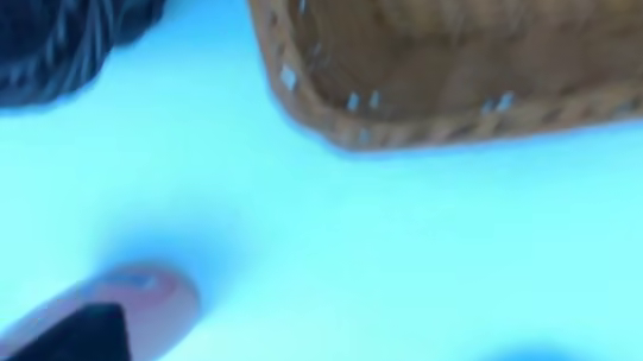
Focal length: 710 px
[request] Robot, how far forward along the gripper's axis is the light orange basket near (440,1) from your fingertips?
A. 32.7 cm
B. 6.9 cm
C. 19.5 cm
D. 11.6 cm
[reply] C
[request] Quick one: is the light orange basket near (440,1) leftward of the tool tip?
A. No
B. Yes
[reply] A
